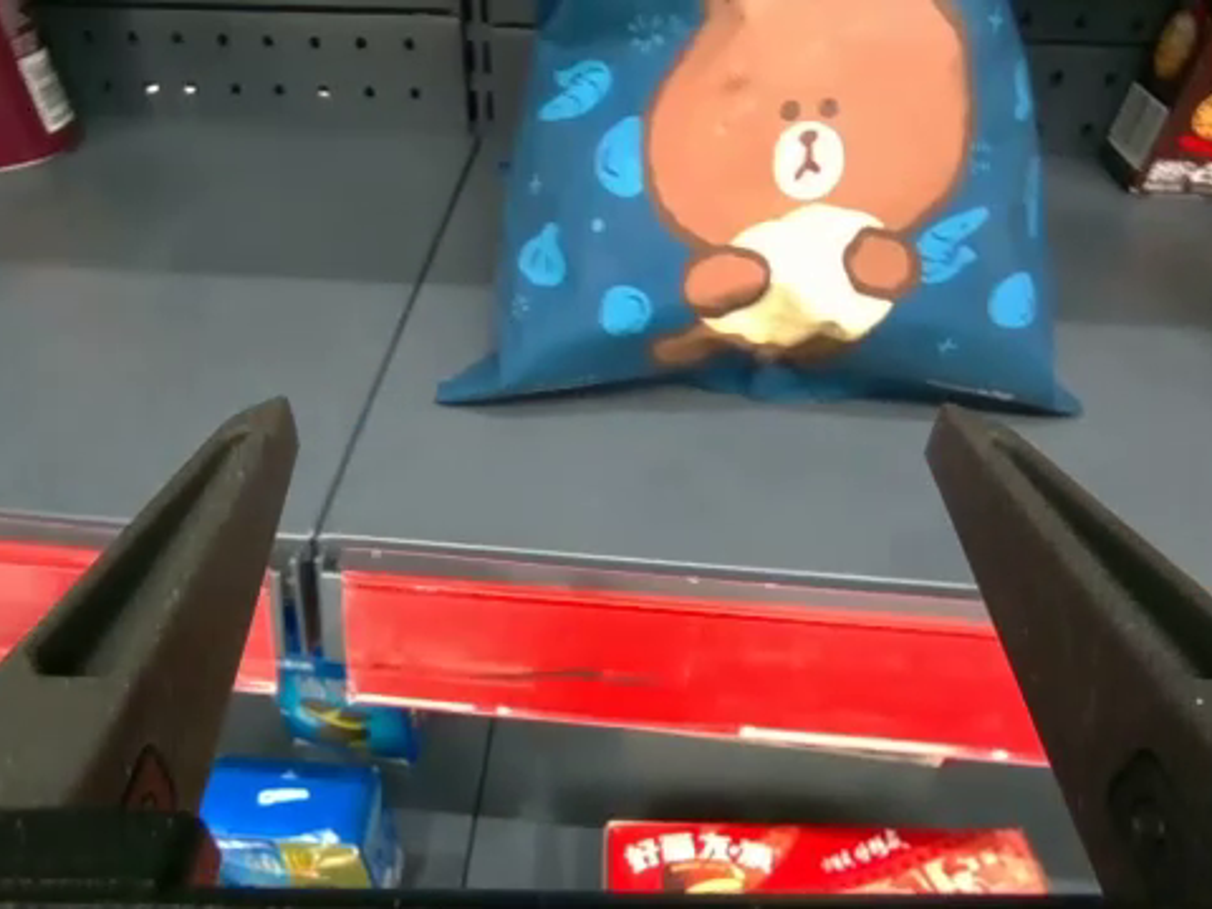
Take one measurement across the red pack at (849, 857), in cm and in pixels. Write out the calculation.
Real size ~ 23.9 cm
Edge pixels: (604, 857), (1036, 857)
Size in pixels = 1036 - 604 = 432 px
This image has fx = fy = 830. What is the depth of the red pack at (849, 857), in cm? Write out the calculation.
Distance from the camera = focal length * real size / size in pixels = 830 * 23.9 / 432 = 45.9 cm
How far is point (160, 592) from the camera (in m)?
0.09
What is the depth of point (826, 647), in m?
0.22
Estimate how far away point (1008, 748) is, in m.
0.23
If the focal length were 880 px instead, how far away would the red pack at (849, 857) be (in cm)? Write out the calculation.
Distance from the camera = focal length * real size / size in pixels = 880 * 23.9 / 432 = 48.7 cm
